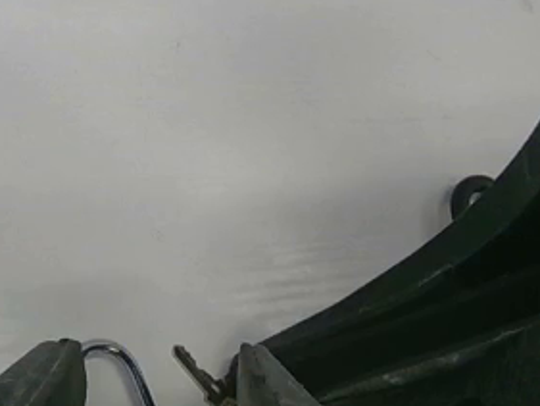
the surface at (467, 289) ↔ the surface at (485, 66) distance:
6.9 in
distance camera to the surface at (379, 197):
11.0 in
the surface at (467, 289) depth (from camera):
7.0 in
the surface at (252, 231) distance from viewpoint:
9.7 in
